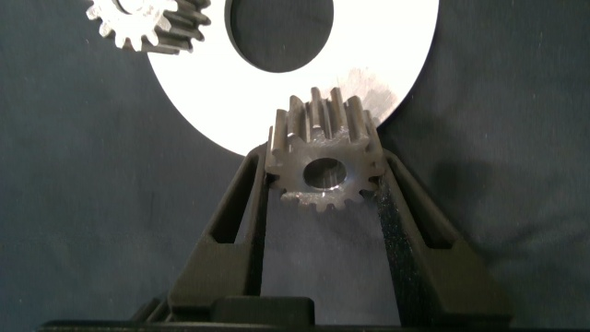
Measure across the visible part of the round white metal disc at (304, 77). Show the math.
Actual size ≈ 12.3 cm
Opposite edges: (158, 77), (416, 77)
Size in the image = 416 − 158 = 258 px
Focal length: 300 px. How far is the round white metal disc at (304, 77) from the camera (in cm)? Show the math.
Depth = focal length × actual size ÷ size in the image = 300 × 12.3 ÷ 258 = 14.3 cm
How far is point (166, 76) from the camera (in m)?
0.148
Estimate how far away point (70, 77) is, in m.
0.171
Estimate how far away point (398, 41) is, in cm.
13.0
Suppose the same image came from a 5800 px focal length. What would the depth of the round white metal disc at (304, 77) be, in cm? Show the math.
Depth = focal length × actual size ÷ size in the image = 5800 × 12.3 ÷ 258 = 276.5 cm
